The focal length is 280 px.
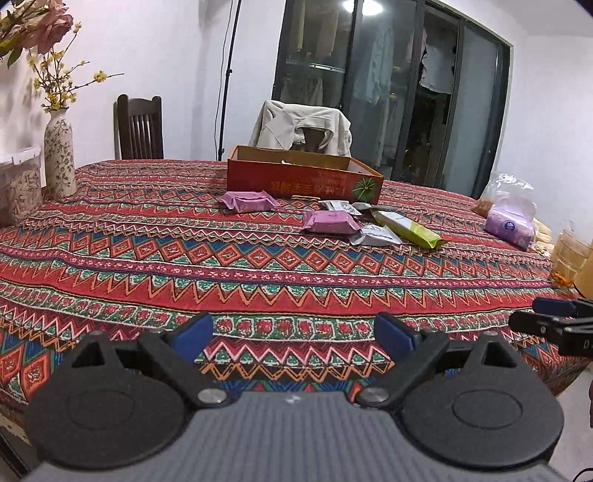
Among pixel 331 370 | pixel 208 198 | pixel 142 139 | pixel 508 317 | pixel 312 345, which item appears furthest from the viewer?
pixel 142 139

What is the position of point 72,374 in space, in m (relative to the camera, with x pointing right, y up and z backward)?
(-0.063, -0.036, -0.053)

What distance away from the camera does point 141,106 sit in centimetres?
92.6

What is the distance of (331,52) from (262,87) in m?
0.671

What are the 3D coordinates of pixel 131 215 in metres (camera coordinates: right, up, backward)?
(-0.262, 0.051, -0.389)

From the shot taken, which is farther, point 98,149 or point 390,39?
point 390,39

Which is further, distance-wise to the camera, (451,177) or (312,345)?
(451,177)

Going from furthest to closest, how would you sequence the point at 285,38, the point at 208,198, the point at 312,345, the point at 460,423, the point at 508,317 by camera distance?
the point at 285,38 → the point at 208,198 → the point at 508,317 → the point at 312,345 → the point at 460,423

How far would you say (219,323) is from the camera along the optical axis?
229mm

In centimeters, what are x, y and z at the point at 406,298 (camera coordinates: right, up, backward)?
(12.9, -5.8, -29.7)

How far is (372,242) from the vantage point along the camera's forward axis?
0.409 meters

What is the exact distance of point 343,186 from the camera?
565 mm

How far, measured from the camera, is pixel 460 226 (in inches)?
22.68

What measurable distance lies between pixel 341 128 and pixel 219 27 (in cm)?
130.2

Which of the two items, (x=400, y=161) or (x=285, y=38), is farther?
(x=400, y=161)

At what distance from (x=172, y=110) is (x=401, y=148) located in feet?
6.135

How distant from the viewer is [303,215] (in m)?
0.483

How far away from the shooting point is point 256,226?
1.364 ft

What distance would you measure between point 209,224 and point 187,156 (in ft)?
5.744

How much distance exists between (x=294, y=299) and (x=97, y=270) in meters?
0.228

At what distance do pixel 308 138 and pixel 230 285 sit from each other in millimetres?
1327

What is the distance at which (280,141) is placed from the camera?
1.402 m

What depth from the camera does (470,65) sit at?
185.7 centimetres
